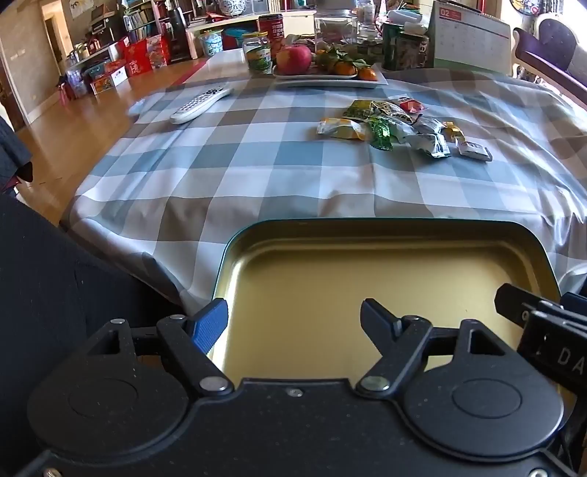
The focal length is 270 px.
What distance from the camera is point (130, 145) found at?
1.483ft

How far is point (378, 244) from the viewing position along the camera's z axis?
0.805ft

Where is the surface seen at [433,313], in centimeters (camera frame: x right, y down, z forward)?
(11.7, 6.3, 20.7)

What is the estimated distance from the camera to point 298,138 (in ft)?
1.305

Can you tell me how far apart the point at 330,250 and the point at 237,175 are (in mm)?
173

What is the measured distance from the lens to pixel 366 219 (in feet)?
0.746

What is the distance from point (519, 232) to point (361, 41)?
748mm

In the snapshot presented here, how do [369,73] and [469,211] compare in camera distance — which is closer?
[469,211]

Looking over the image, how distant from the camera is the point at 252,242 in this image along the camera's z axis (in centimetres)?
24.6

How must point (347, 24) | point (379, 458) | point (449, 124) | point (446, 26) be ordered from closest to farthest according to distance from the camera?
point (379, 458), point (449, 124), point (446, 26), point (347, 24)

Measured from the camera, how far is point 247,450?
0.041m

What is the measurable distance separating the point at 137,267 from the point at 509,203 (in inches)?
18.35

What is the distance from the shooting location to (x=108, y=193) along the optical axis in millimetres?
358

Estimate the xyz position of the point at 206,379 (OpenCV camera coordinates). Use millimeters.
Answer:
(-23, 35, 60)

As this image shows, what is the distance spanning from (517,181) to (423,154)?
0.541ft

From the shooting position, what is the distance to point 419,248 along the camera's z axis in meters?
0.244

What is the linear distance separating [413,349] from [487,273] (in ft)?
0.698

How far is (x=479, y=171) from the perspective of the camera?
1.084 feet

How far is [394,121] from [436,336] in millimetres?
382

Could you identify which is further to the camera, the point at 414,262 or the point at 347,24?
the point at 347,24

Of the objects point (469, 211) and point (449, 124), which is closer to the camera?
point (469, 211)

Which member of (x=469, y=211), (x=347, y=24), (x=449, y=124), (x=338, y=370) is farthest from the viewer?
(x=347, y=24)

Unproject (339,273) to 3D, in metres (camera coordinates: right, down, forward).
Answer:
(0.038, 0.030, 0.238)
